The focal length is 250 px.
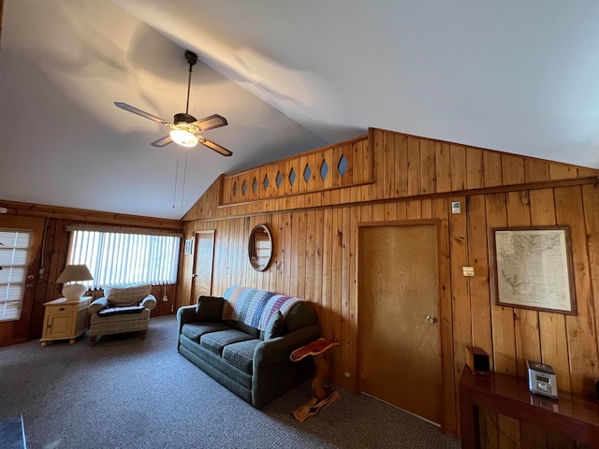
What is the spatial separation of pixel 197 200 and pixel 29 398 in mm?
3950

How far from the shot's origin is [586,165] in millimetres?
1787

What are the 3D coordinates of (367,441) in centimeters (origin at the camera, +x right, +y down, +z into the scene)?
(58, 187, 214)

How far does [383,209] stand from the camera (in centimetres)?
289

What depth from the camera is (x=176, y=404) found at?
2.55 metres

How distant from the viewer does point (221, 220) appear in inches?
203

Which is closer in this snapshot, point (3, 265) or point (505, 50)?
point (505, 50)

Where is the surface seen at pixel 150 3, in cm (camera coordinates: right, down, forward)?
(-113, -167, 188)

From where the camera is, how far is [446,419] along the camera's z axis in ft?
7.48

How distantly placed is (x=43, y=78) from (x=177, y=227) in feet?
12.7

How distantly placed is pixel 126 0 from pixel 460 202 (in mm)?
3339

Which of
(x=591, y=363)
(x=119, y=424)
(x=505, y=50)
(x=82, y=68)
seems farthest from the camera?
(x=82, y=68)

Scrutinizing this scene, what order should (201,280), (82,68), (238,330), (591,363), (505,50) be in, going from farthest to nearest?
(201,280) → (238,330) → (82,68) → (591,363) → (505,50)

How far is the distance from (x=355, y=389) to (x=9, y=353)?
495 centimetres

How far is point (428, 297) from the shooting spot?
8.28 feet

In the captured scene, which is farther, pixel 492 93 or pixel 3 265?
pixel 3 265

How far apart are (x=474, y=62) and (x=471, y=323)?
213 centimetres

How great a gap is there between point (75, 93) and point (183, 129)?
1.78 m

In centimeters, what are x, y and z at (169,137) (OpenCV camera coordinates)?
(-137, -93, 263)

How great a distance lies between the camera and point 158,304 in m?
5.79

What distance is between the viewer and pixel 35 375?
3.02 metres

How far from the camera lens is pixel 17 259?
13.7ft

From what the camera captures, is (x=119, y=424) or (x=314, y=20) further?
(x=119, y=424)
